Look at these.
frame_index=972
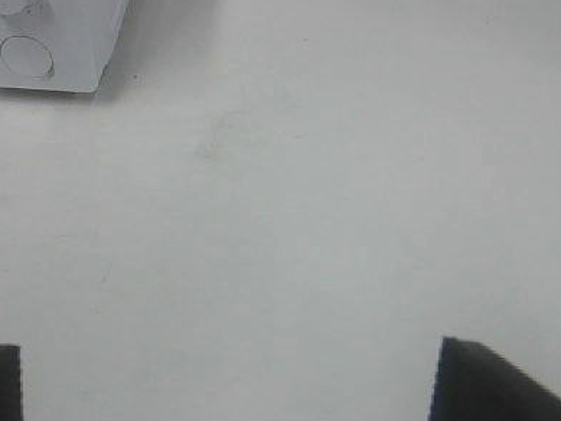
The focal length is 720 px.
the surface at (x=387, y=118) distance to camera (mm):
543
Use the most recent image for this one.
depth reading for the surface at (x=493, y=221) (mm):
481
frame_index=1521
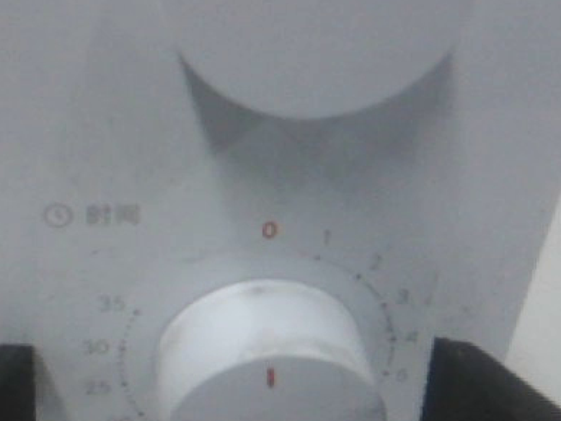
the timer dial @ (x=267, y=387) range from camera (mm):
110
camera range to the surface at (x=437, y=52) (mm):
85
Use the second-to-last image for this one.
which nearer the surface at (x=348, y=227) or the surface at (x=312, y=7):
surface at (x=348, y=227)
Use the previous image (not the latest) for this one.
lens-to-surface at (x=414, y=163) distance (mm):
512
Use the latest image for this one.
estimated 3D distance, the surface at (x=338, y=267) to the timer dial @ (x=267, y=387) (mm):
24
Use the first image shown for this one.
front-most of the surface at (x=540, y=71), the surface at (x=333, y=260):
surface at (x=333, y=260)
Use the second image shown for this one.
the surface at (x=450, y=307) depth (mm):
130
